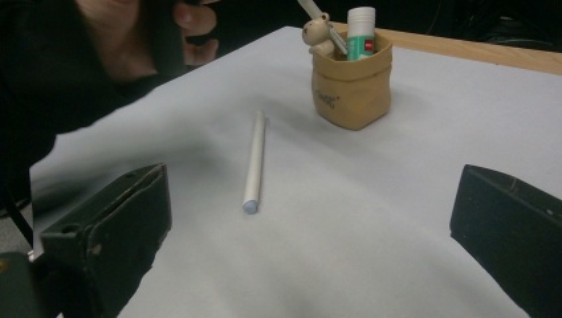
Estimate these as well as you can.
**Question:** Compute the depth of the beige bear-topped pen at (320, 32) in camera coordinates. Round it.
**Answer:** 0.27m

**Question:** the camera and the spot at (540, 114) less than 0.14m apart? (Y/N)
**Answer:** N

